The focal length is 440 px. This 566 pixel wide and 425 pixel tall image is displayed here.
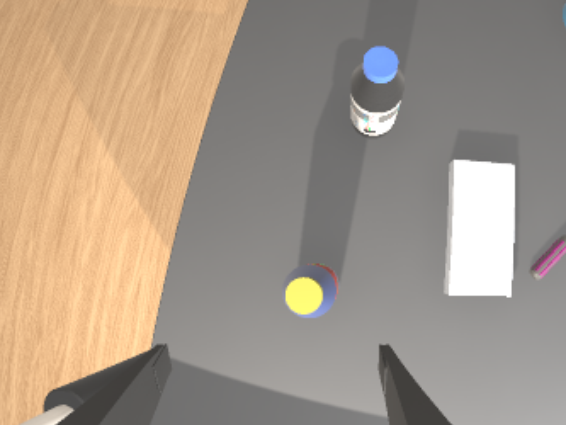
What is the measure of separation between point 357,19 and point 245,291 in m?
0.367

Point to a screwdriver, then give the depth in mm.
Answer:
[561,245], 434 mm

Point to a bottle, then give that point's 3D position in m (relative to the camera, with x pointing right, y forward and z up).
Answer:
[310, 291], at (0.021, 0.347, -0.064)

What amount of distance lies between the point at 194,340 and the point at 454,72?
458mm

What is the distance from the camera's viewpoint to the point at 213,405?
0.495 meters

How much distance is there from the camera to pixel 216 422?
492 mm

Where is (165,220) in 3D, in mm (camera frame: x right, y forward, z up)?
(-417, 1517, -28)

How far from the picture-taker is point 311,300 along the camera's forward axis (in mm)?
346

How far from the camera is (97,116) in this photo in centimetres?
161.0

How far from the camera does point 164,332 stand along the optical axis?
0.514 m

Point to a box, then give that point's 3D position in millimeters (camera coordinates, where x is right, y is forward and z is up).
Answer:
[480, 228], at (215, 444, -19)

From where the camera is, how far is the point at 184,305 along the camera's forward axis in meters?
0.513

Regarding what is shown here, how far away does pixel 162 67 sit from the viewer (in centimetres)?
158.7

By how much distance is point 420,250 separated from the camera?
1.565 ft

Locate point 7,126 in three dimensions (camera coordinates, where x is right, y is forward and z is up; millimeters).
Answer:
(-1258, 1691, 373)
